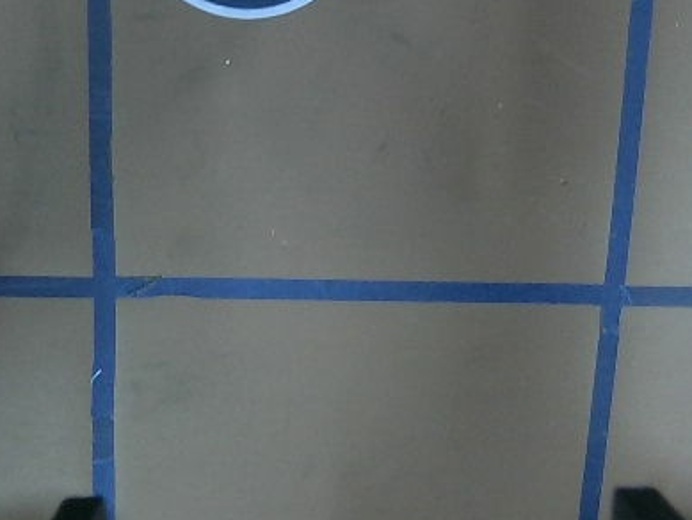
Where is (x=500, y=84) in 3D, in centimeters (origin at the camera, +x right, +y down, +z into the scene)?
(6.8, -7.8, 36.8)

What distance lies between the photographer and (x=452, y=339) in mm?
394

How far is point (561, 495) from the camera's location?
1.377 ft

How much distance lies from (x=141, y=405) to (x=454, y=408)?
5.80 inches

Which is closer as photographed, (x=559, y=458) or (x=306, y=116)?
(x=306, y=116)

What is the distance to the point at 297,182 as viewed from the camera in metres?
0.368

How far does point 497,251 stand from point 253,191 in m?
0.115

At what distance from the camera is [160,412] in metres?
0.386

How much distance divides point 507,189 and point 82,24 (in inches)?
7.91

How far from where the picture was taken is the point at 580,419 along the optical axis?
1.348 feet

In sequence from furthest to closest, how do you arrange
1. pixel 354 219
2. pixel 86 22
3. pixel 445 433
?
1. pixel 445 433
2. pixel 354 219
3. pixel 86 22

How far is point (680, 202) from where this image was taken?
39.1cm

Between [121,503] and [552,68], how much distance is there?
0.926 feet

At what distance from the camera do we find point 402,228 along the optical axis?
0.378 meters

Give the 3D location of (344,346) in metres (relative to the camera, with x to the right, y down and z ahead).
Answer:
(-0.001, 0.040, 0.388)

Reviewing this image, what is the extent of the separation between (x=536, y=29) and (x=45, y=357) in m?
0.264

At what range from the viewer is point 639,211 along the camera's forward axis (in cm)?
38.9

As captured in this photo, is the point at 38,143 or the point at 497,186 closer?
the point at 38,143

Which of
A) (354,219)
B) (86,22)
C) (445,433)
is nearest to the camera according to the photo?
(86,22)

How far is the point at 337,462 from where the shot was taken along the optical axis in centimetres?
40.2

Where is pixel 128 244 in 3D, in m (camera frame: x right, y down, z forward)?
(-0.097, -0.007, 0.365)

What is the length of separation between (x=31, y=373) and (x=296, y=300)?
12.6 cm

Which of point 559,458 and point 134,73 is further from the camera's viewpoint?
point 559,458
